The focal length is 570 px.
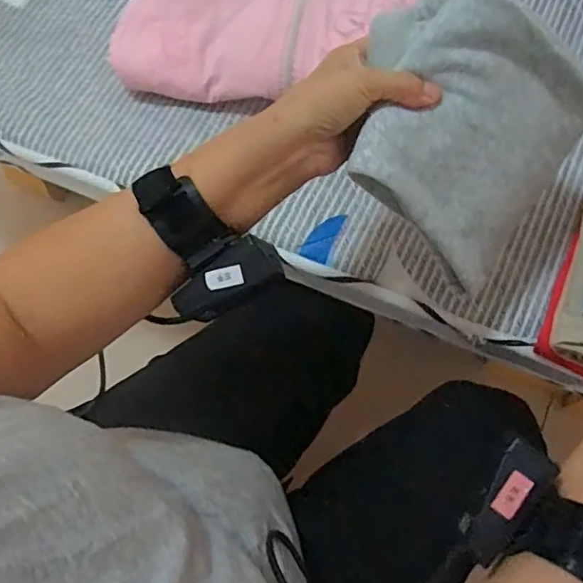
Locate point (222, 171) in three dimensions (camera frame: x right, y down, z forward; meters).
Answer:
(-0.042, -0.075, 0.355)

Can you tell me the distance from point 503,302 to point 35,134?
0.494m

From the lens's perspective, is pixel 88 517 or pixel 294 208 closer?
pixel 88 517

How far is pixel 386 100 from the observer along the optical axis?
354 mm

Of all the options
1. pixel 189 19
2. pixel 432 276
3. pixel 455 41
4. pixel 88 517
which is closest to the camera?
pixel 88 517

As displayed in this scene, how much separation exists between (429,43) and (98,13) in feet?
1.470

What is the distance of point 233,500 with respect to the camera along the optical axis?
1.367 feet

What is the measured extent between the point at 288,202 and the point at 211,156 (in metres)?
0.193

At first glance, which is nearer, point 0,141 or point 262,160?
point 262,160

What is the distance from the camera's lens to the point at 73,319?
0.346 meters

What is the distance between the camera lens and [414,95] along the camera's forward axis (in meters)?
0.355

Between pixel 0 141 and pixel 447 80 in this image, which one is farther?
pixel 0 141

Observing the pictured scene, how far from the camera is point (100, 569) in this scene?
25.7cm

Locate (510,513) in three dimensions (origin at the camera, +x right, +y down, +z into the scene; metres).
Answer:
(0.119, 0.121, 0.301)

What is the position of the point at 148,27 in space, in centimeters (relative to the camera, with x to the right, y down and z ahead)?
(-14.3, -26.7, 58.4)

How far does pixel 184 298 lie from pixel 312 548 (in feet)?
0.837

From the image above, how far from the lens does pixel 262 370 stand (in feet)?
1.986

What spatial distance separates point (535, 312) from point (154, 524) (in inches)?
13.91

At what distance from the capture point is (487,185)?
0.385 m

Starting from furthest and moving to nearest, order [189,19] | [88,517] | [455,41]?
[189,19]
[455,41]
[88,517]

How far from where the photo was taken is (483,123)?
0.363 meters

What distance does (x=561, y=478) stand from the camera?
317 mm

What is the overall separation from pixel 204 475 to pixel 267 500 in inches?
2.22
